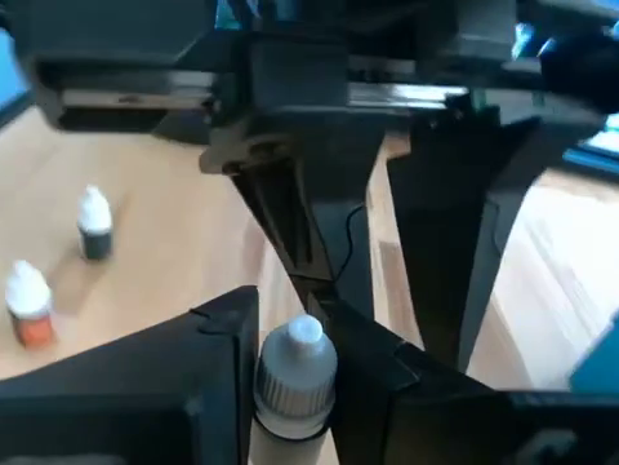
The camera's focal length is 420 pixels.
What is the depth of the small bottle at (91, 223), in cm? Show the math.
Physical size: about 1.9 cm
Opposite edges: (78, 223), (111, 223)
Size in pixels = 111 - 78 = 33 px
Depth = focal length * physical size / size in pixels = 420 * 1.9 / 33 = 24.2 cm
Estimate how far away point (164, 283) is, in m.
0.26
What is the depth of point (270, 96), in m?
0.10
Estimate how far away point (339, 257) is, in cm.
12.1
